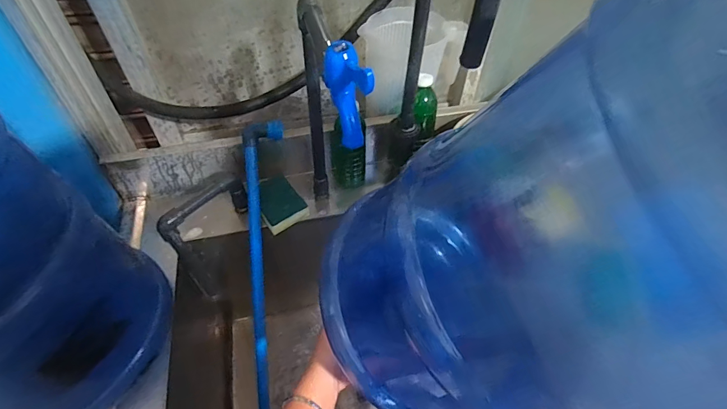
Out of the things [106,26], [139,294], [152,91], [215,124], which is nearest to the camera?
[139,294]

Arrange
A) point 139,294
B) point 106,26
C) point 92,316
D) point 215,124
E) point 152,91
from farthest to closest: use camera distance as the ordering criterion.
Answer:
1. point 215,124
2. point 152,91
3. point 106,26
4. point 139,294
5. point 92,316

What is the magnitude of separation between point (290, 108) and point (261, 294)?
39.8 centimetres

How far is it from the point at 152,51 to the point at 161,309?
0.452 m

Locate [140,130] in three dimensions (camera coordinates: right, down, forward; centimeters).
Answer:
(-59.5, -19.7, 102.5)

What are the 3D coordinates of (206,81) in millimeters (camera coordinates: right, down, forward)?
(-305, -239, 746)

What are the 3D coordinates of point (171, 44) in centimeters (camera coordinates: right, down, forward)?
(-34.0, -28.3, 68.1)

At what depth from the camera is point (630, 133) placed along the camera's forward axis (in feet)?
0.722

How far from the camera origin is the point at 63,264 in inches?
15.01

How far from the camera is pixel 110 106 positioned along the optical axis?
2.423 ft

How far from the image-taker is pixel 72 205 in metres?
0.396

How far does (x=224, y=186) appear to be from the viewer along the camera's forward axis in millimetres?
647

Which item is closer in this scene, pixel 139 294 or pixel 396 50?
pixel 139 294

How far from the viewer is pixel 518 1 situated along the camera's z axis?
2.358 feet

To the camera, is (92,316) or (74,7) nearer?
(92,316)

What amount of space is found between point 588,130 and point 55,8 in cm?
76.6

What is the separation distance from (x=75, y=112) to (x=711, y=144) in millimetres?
799

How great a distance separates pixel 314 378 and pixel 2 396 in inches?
12.04

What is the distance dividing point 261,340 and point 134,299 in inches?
11.28

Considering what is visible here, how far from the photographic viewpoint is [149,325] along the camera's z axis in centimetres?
49.5

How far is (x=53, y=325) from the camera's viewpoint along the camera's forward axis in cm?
38.6

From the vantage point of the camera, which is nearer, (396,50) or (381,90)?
(396,50)

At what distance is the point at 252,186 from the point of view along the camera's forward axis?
671mm
